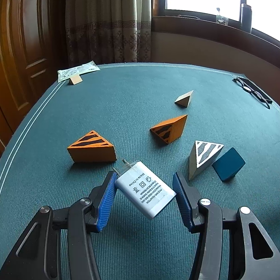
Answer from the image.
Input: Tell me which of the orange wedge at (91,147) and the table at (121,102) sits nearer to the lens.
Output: Comparing how far the orange wedge at (91,147) and the table at (121,102) are from the camera, the nearer is the orange wedge.
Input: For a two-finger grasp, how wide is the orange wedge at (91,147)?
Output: Width-wise, the orange wedge at (91,147) comes in at 4.1 centimeters.
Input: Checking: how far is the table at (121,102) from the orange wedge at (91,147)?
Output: The distance from the table at (121,102) to the orange wedge at (91,147) is 14.7 centimeters.
